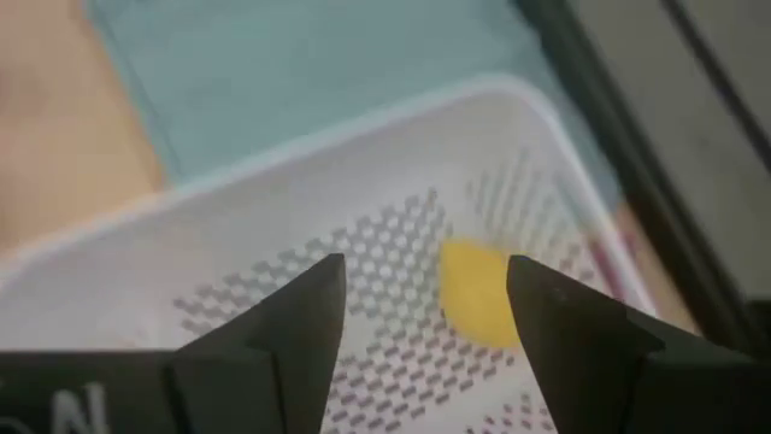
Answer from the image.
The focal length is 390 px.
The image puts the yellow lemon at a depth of nineteen centimetres.
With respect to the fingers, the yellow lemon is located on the right.
